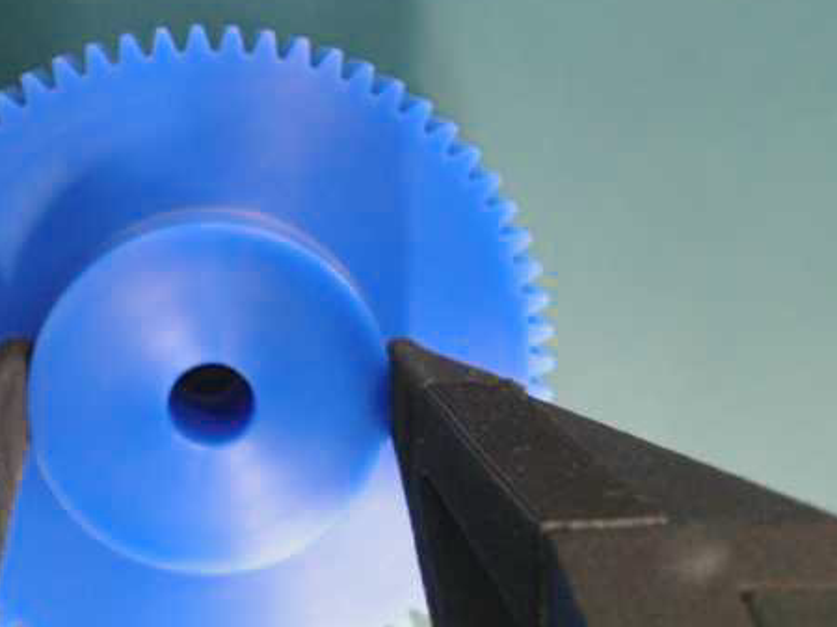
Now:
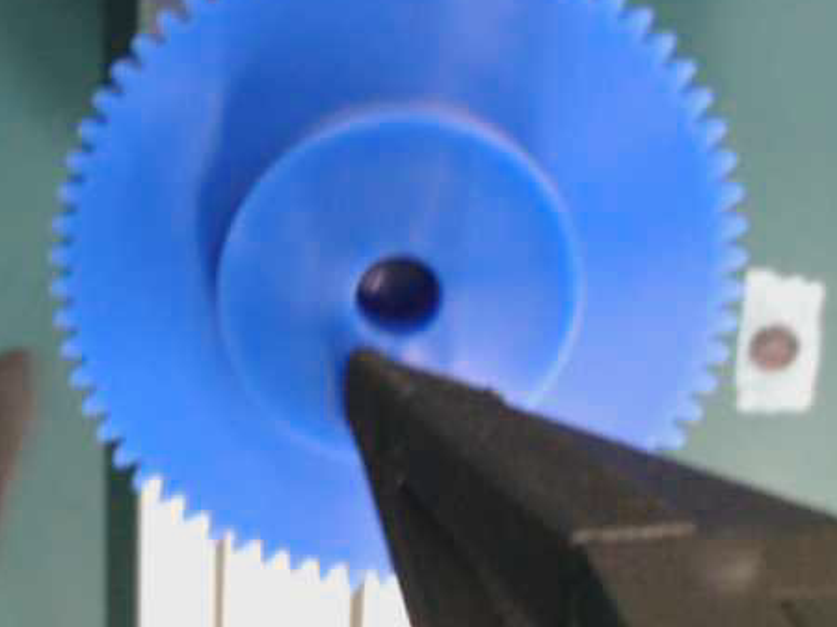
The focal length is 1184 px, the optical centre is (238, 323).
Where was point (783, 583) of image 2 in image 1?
on the gripper
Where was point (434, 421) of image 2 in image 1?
on the gripper
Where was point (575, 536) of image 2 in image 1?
on the gripper
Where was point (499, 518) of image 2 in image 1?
on the gripper
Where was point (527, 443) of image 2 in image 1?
on the gripper
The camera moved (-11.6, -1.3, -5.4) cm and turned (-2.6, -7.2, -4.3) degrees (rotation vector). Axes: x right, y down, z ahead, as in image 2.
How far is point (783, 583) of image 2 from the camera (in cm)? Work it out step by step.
Same point in image 1: it moves with the camera, so can't triangulate
Estimated depth ≈ 9.1 cm
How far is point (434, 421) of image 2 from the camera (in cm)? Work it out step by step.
Same point in image 1: it moves with the camera, so can't triangulate
Estimated depth ≈ 12.8 cm
